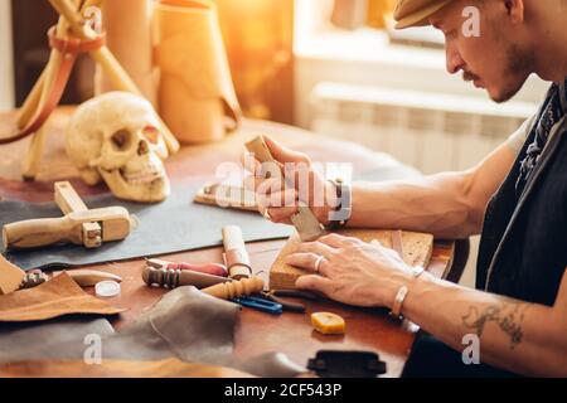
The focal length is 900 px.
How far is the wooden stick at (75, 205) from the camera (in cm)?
171.6
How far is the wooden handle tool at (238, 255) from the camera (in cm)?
154.4
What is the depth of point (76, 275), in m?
1.449
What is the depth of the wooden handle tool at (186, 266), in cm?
148.4
